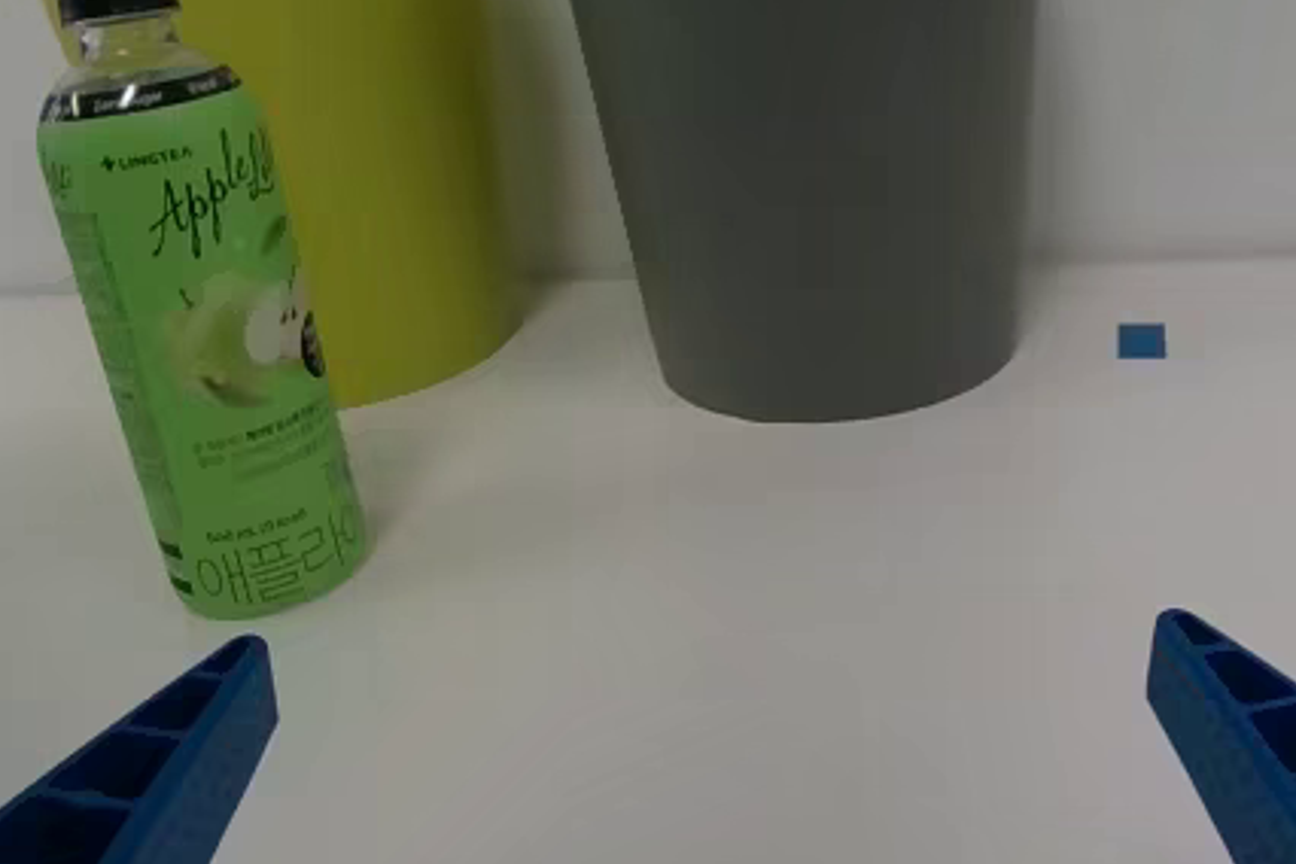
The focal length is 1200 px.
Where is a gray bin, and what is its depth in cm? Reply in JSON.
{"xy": [810, 77], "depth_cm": 41.3}
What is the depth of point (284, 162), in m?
0.491
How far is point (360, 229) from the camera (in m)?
0.512
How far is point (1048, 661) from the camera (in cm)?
31.5
